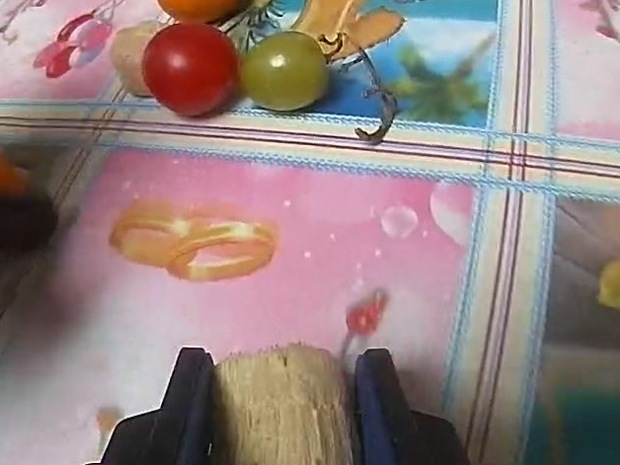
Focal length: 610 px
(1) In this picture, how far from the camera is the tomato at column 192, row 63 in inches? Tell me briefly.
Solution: Estimated at 7.3 inches.
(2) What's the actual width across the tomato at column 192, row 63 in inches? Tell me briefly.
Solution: It's about 1.2 inches across.
